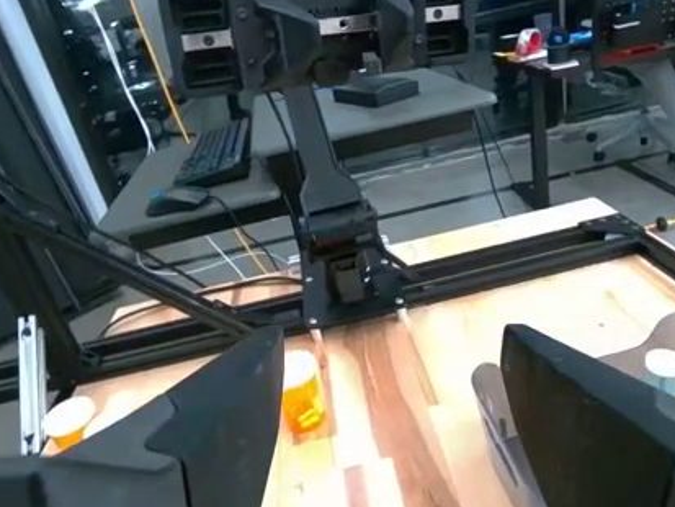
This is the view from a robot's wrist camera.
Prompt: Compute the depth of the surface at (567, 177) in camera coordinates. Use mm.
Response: roughly 2860 mm

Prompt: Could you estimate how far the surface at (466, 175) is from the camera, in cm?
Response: roughly 316.9 cm

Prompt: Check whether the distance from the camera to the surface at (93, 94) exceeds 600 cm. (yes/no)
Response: no

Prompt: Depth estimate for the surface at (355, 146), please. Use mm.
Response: roughly 955 mm

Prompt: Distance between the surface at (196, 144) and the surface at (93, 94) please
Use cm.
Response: roughly 251.5 cm

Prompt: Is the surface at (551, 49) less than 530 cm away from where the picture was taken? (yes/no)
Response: yes

